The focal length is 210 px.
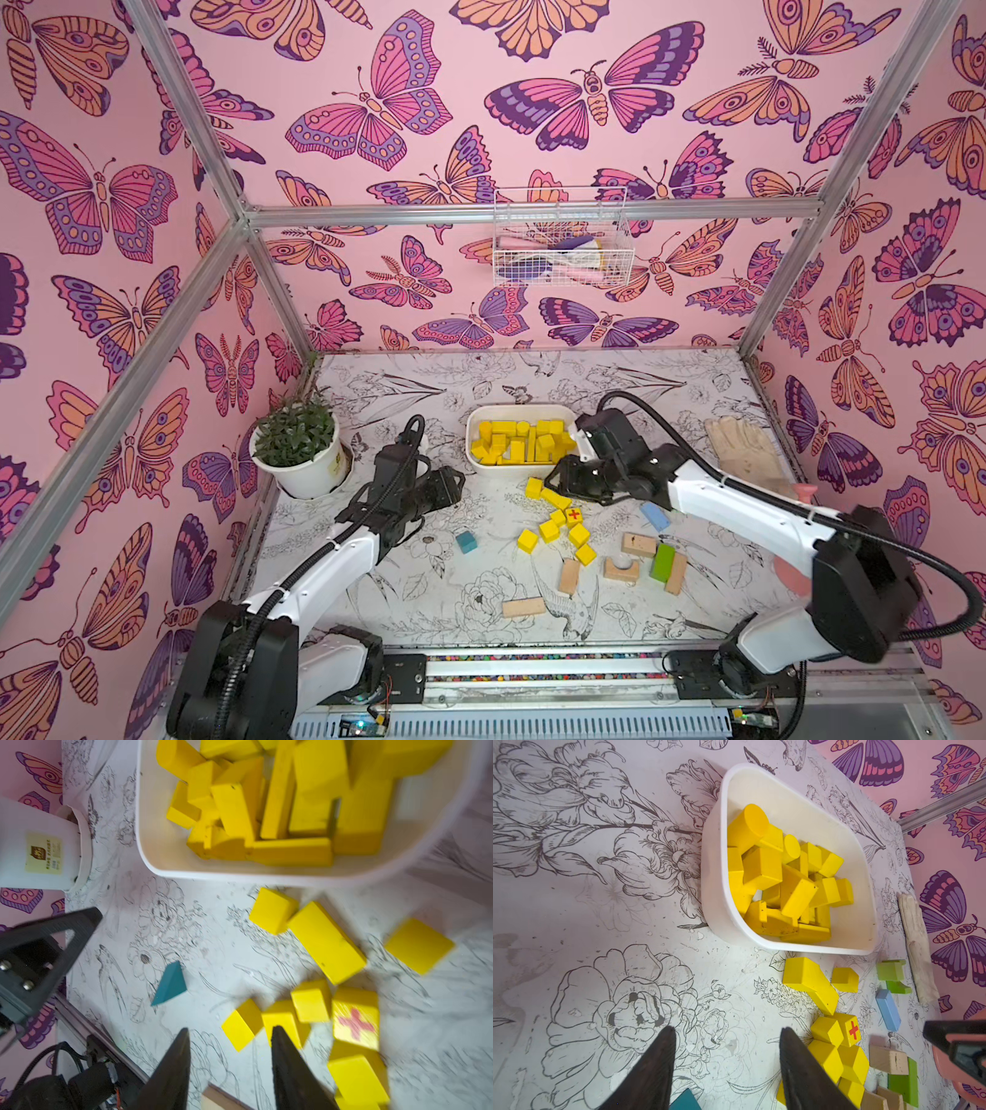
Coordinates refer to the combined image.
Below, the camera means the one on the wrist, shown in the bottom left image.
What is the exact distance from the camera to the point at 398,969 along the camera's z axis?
16.7 centimetres

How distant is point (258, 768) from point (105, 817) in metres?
0.33

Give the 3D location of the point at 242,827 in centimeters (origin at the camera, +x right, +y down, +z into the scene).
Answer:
(-0.4, -7.8, 17.7)

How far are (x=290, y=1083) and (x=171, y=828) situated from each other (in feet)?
0.81

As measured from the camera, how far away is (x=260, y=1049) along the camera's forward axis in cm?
23.2

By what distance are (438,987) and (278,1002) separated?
118mm

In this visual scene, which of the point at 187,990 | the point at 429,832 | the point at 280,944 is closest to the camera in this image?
the point at 429,832

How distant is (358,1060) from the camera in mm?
157

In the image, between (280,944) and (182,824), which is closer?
(280,944)

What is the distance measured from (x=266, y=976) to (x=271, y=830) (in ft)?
0.43

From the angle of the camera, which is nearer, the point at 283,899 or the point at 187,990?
the point at 283,899

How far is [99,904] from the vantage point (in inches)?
15.19

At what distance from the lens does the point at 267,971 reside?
0.721 ft

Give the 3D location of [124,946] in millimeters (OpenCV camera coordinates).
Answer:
(-216, 35, 351)

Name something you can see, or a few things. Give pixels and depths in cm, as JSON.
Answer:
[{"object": "red cross", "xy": [355, 1018], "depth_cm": 15.6}, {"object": "bar", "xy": [327, 942], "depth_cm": 17.5}]

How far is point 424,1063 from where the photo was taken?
16.4cm

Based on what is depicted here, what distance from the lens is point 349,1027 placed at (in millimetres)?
159

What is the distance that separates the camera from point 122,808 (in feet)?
1.06
